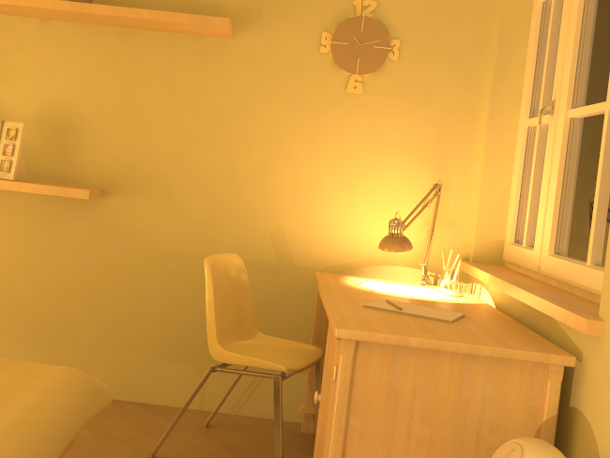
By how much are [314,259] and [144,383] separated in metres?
0.99

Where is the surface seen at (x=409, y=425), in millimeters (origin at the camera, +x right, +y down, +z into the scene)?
(298, 563, 2456)

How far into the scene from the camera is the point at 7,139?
3613 mm

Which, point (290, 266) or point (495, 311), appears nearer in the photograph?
point (495, 311)

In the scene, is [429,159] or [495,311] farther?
[429,159]

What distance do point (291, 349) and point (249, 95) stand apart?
3.90 ft

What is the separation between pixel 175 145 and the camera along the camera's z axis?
3.83 metres

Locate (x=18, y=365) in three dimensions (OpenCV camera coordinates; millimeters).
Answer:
(-928, 443, 2656)

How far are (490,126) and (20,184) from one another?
6.91ft

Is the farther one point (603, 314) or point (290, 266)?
point (290, 266)

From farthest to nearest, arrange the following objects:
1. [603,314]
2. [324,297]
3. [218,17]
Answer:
[218,17] → [324,297] → [603,314]

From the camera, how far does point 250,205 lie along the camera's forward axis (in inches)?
152

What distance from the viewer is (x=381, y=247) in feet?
11.2

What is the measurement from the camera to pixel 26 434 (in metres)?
2.08

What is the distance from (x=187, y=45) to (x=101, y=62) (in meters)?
0.41

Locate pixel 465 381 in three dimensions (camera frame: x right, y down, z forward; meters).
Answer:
(0.46, 0.43, 2.45)

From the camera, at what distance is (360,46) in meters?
3.80

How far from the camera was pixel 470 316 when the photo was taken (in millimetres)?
2952

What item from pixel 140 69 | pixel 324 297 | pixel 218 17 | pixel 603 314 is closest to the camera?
pixel 603 314

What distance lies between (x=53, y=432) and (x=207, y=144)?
6.08ft

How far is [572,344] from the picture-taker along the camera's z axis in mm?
2536

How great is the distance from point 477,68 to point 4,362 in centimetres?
243

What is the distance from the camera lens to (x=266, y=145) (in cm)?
384
